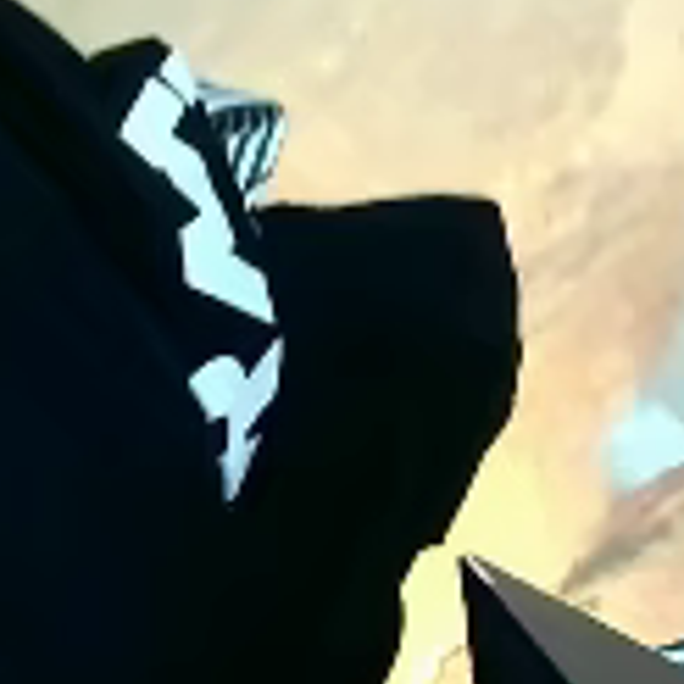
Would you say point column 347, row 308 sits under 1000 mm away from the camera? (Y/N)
Y
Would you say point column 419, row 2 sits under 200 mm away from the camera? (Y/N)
N
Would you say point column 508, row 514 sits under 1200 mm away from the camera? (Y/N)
Y
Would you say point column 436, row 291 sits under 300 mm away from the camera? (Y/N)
N
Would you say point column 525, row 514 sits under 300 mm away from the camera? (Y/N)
N
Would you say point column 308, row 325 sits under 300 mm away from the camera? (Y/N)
N
